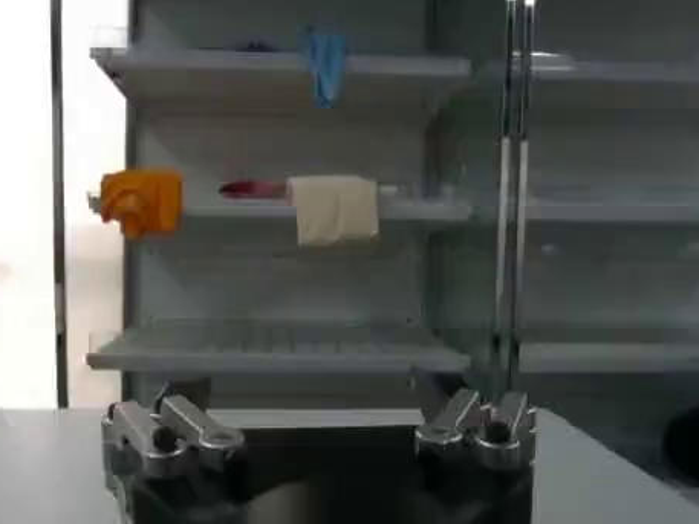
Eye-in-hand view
The camera's distance to pixel 562,20 comes out to 1.57 m.
The camera's distance to pixel 641,382 comes out to 1.63 m.
The 3D distance between pixel 682,164 and pixel 9,300 comes to 2.24 m.
The camera's distance to pixel 682,164 comes out to 1.66 m.
